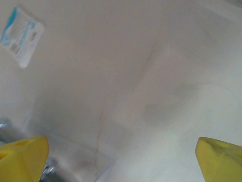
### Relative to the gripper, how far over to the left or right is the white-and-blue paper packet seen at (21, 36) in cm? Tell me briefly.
From here, 21.2 centimetres left.

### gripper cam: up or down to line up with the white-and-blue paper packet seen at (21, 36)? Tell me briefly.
It's up.

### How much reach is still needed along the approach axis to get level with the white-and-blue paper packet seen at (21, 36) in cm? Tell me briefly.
Approximately 25.5 centimetres.

